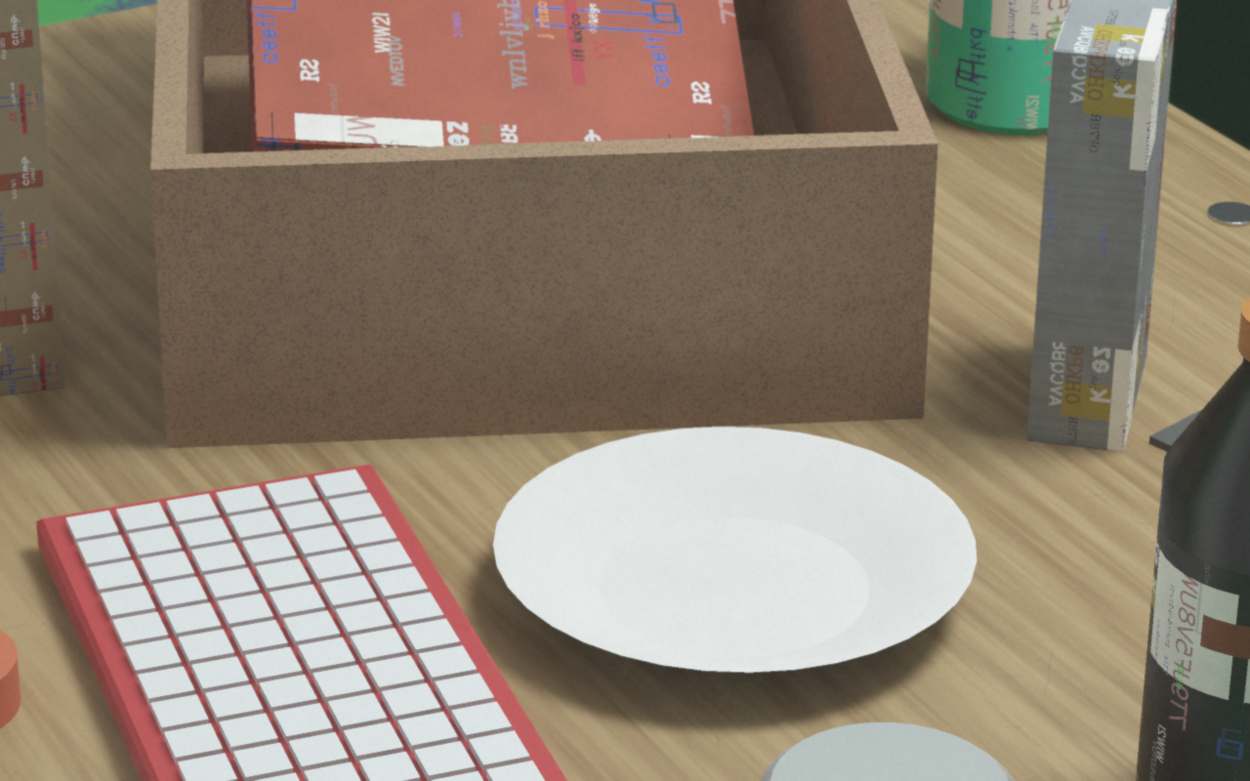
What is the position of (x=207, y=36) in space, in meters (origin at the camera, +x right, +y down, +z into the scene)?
(-0.202, -0.171, 1.775)

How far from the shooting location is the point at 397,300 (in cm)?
141.9

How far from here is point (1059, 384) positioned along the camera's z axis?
143.5 cm

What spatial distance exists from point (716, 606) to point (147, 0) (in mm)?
3096

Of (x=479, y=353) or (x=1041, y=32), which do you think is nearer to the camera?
(x=479, y=353)

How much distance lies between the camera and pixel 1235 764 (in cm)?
117.6

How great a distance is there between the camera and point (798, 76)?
5.557 ft

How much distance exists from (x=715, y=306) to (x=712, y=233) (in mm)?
31

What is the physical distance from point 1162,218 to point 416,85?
13.23 inches

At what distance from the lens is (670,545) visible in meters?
1.369

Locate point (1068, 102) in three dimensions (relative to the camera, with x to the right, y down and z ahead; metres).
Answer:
(0.167, -0.108, 1.380)

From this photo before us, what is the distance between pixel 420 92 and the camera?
161.6 cm

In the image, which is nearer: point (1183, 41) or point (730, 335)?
point (730, 335)

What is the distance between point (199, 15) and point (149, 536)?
0.440 m

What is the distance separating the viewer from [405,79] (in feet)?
5.315

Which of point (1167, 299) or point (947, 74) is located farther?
point (947, 74)

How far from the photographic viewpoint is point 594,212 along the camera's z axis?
1.410 m
